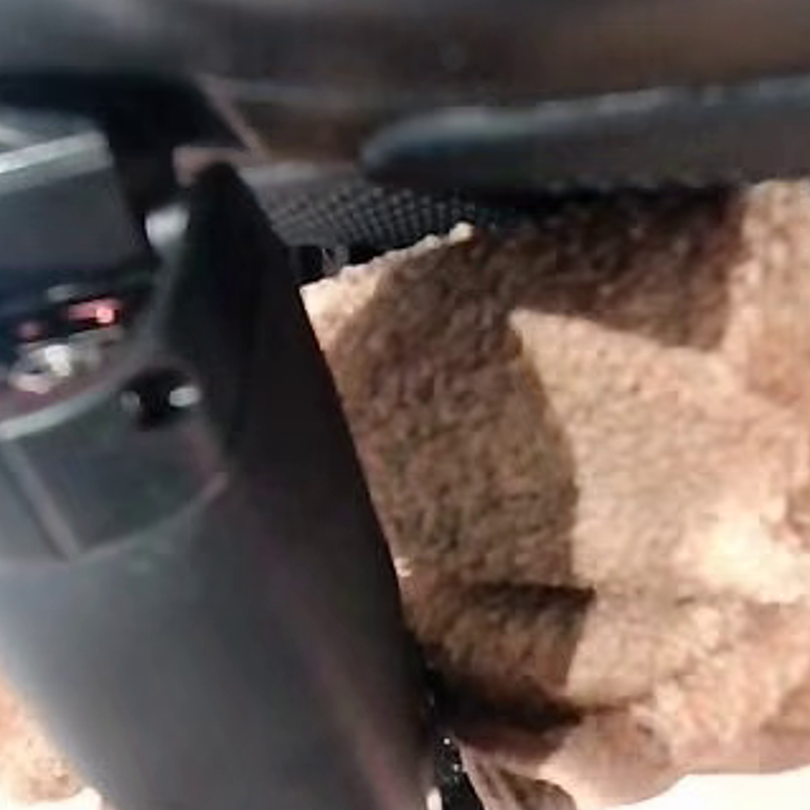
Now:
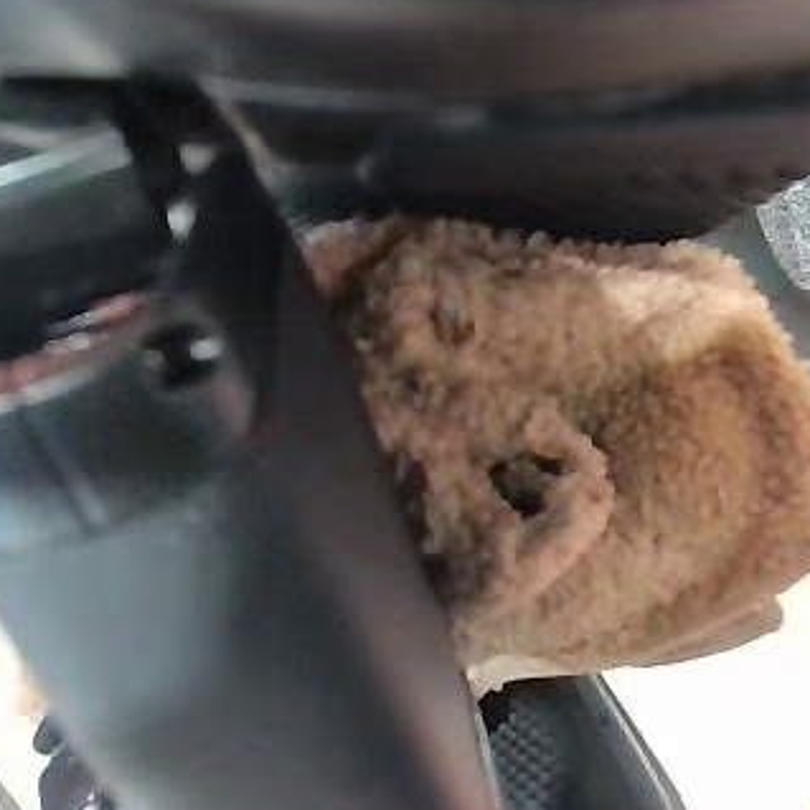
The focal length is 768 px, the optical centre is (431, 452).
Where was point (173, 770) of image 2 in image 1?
moved
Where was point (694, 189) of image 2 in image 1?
on the gripper
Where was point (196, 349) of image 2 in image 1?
moved
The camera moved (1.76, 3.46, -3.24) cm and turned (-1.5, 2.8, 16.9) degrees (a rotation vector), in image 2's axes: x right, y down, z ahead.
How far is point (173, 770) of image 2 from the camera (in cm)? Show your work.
Match in image 1: it moved, so can't triangulate
Depth by eye ≈ 7.5 cm
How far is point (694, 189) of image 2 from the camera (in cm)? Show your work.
Match in image 1: it moves with the camera, so can't triangulate
Depth by eye ≈ 7.0 cm
